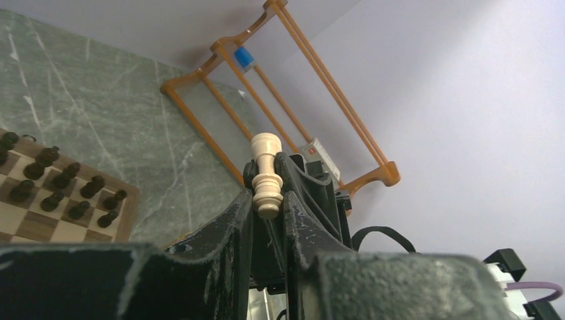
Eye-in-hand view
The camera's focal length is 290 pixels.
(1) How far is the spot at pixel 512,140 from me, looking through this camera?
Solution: 0.677 metres
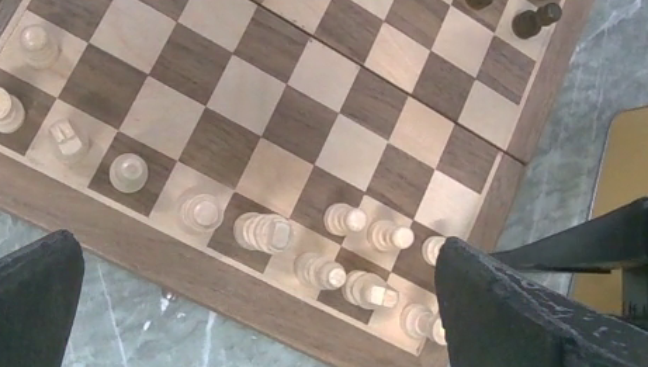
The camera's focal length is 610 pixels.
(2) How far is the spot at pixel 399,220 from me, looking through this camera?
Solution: 0.321 metres
